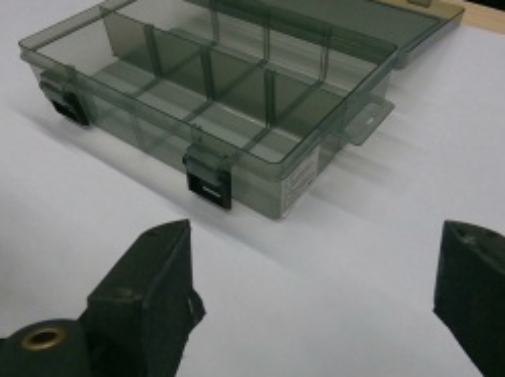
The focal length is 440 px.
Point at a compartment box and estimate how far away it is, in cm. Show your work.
Location: (232, 82)
Edge pixels: (21, 54), (384, 116)
Apparent span = √((384 - 21)² + (116 - 54)²) = 368 px
Real span ≈ 22.0 cm
Depth = focal length · real span / apparent span = 440 · 22.0 / 368 = 26.3 cm
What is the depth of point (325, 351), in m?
0.19
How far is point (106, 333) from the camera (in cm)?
6.7
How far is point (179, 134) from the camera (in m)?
0.22
